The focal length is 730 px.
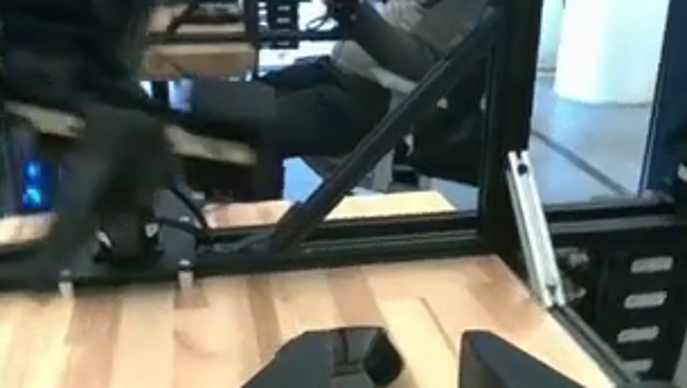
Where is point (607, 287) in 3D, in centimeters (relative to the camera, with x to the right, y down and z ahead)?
(27.5, 9.8, 76.1)

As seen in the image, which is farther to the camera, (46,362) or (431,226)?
(431,226)

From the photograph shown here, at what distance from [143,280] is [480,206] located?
330 mm

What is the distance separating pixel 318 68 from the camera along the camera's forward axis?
2276mm

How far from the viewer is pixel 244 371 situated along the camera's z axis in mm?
539

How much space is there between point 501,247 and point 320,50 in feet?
5.84

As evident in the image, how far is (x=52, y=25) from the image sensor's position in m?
0.29

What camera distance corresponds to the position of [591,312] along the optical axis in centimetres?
76.7

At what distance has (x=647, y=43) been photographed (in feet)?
13.05

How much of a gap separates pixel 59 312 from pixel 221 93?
40.3 centimetres

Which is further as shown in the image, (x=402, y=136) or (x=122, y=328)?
(x=402, y=136)

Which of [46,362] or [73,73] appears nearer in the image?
[73,73]

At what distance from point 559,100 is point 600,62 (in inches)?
15.05

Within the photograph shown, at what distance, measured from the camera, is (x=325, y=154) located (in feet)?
7.40

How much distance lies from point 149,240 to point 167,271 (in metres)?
0.04

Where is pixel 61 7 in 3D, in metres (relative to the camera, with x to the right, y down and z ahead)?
(-0.106, -0.070, 0.277)

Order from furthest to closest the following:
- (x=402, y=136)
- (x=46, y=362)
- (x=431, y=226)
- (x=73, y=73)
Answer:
(x=431, y=226), (x=402, y=136), (x=46, y=362), (x=73, y=73)

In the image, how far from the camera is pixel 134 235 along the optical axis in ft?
2.18

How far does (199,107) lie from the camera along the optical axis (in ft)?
0.96

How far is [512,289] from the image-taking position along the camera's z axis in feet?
2.18

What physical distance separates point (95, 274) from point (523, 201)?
0.40 m

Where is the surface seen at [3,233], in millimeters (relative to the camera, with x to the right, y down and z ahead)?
(-356, 42, 755)

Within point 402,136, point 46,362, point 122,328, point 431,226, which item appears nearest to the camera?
point 46,362
